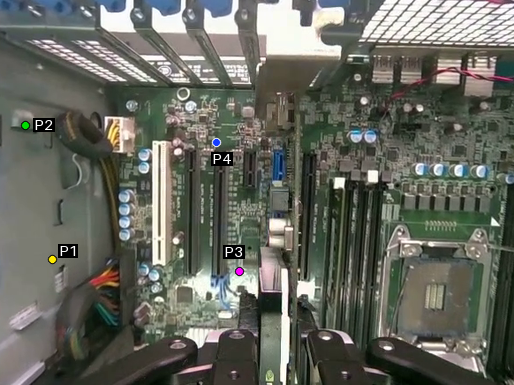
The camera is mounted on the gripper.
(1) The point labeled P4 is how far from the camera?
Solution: 246 millimetres
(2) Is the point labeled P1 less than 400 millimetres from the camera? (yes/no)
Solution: Yes
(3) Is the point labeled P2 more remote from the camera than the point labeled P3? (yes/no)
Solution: No
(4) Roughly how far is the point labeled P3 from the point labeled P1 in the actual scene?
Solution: 120 millimetres
